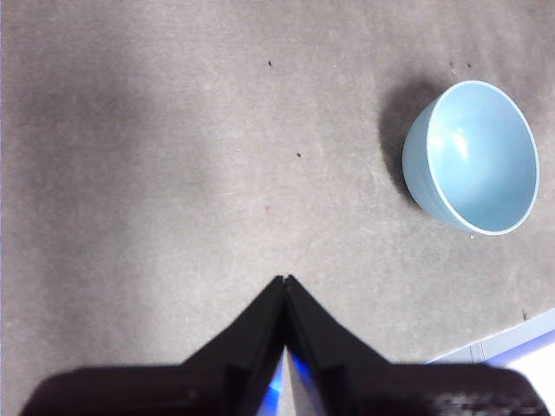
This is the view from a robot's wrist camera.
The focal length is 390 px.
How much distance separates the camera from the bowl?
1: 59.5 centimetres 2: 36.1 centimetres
2: 36.1 centimetres

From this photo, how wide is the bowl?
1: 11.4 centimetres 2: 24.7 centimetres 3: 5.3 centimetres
1: 11.4 centimetres

